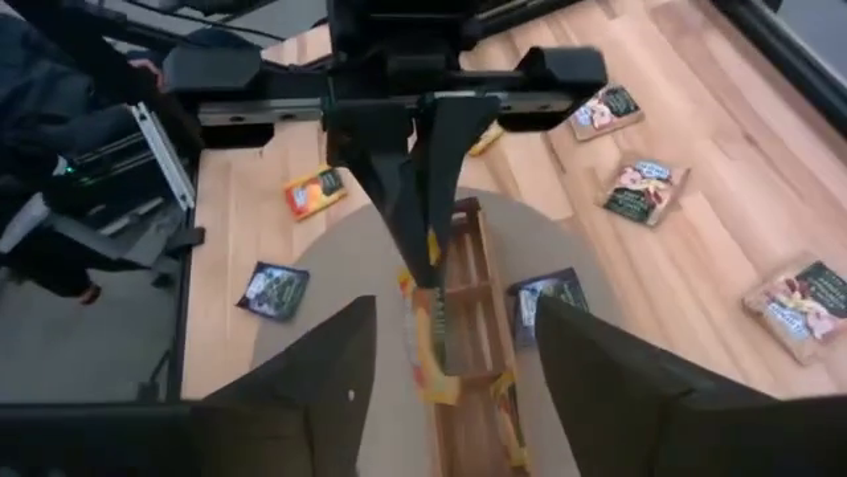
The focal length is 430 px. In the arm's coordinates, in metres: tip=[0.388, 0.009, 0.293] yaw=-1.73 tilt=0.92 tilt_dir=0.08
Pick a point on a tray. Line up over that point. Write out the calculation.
Tray: at (471, 286)
Going straight down, the gripper lands at: (539, 434)
Error right in the image ≈ -0.040 m
Error up in the image ≈ 0.118 m
Image right, in the arm's axes = (cos(yaw), sin(yaw)) = (cos(-1.73), sin(-1.73)) = (-0.159, -0.987)
Image up, in the arm's axes = (-sin(yaw), cos(yaw)) = (0.987, -0.159)
Move = error right × image right + error up × image up = -0.040 × (-0.159, -0.987) + 0.118 × (0.987, -0.159) = (0.123, 0.021) m
New position = tip + move = (0.388, 0.009) + (0.123, 0.021) = (0.511, 0.030) m
Length of the move = √(0.123² + 0.021²) = 0.125 m
Already lined up (within 0.02 m)? 0.125 ≥ 0.02, so no
